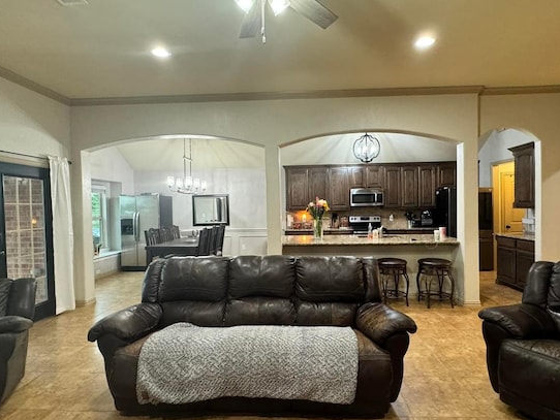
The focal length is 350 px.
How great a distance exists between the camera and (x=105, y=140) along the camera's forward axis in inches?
202

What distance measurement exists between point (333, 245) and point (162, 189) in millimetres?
5592

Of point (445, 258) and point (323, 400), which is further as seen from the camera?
point (445, 258)

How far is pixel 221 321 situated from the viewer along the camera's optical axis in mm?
2884

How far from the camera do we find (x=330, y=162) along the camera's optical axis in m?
8.07

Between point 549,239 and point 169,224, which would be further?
point 169,224

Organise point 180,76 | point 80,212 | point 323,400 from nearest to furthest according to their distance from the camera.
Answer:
point 323,400, point 180,76, point 80,212

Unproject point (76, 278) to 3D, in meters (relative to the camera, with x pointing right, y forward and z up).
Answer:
(-2.95, 5.21, -0.99)

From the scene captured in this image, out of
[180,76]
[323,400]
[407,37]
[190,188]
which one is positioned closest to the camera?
[323,400]

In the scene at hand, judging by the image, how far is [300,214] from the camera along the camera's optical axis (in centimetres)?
836

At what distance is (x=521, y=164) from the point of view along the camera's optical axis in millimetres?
5677

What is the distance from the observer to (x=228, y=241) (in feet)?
28.5

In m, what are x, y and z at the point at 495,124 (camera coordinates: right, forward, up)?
(2.90, 4.67, 1.15)

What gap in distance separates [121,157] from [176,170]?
49.1 inches

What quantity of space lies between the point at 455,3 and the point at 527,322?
244 cm

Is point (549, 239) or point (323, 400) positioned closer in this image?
point (323, 400)

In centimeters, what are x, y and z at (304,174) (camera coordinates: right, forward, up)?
(56, 812, 81)

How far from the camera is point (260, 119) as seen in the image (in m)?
4.91

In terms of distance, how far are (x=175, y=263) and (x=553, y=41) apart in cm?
413

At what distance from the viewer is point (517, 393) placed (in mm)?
2208

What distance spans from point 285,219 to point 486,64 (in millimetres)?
5298

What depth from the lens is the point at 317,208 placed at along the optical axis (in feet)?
17.2

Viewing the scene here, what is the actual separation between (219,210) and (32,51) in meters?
5.44
